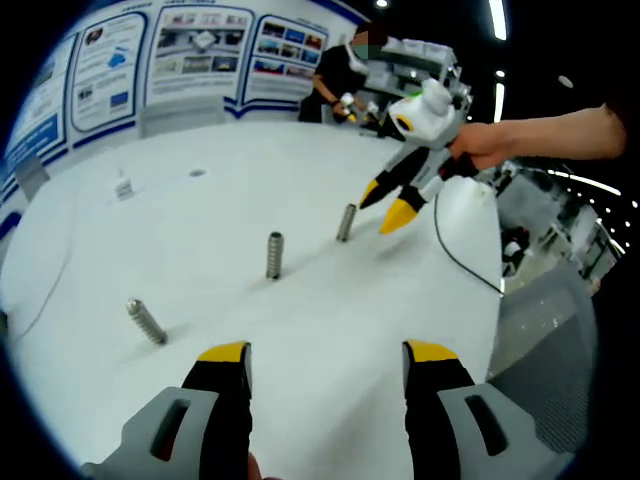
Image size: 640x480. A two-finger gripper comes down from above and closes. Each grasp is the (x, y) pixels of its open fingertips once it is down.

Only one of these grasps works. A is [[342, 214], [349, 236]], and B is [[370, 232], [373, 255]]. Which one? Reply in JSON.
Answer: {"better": "A", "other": "misses"}

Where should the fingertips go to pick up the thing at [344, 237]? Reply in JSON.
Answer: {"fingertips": [[332, 222], [359, 227]]}

